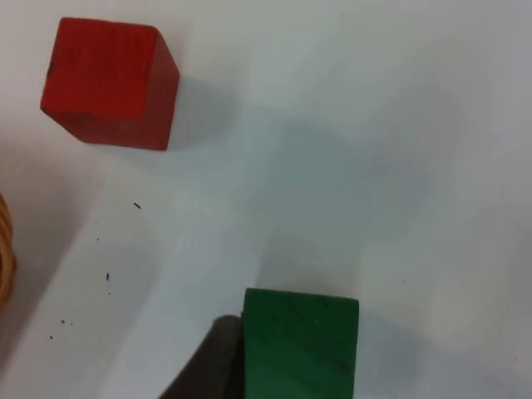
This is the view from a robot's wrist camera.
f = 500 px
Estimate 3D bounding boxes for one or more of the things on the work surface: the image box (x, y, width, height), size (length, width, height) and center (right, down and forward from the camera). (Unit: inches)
- red cube: [41, 17, 139, 133], [2.0, 2.0, 2.0], [-3.0, -2.2, 10.5] in

